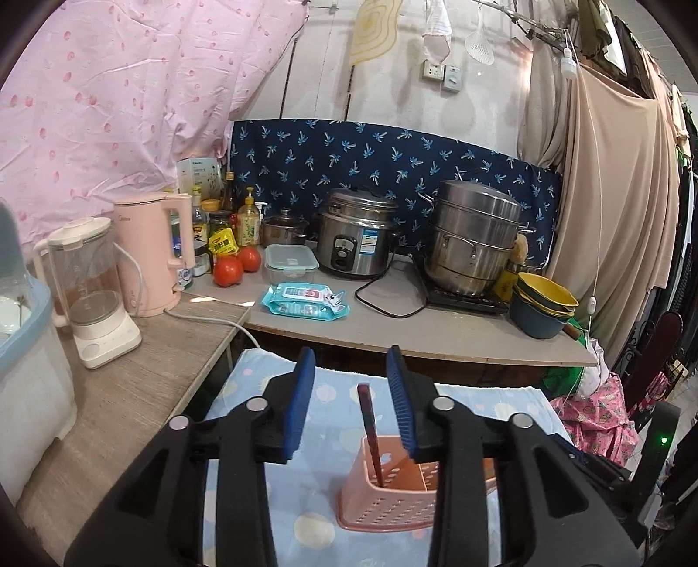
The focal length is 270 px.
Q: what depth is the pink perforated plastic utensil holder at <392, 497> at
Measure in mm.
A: About 174 millimeters.
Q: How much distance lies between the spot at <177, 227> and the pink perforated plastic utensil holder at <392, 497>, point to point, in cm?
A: Best guess: 59.2 centimeters.
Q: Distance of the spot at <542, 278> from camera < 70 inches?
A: yes
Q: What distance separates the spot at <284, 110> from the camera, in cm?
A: Somewhere near 97.8 centimeters.
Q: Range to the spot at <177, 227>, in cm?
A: Somewhere near 48.1 centimeters.
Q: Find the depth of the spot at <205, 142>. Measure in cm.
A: The depth is 80.7 centimeters.
